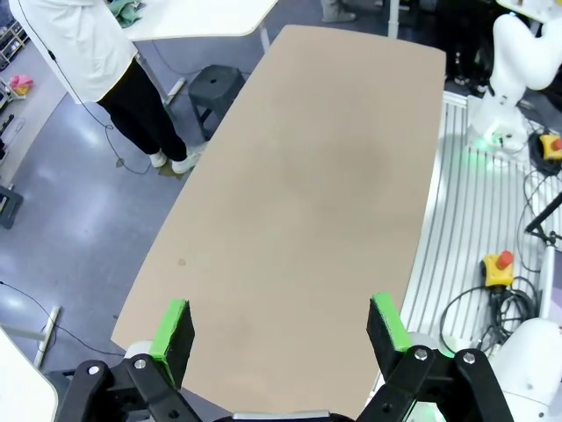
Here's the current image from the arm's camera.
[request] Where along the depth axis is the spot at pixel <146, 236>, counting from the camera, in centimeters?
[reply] Approx. 183.3 cm
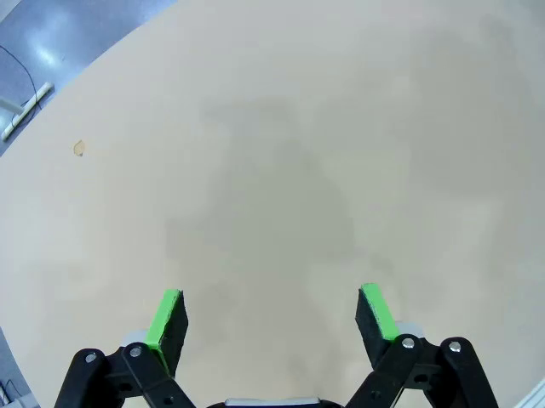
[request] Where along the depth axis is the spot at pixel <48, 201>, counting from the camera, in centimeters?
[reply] Approx. 28.9 cm
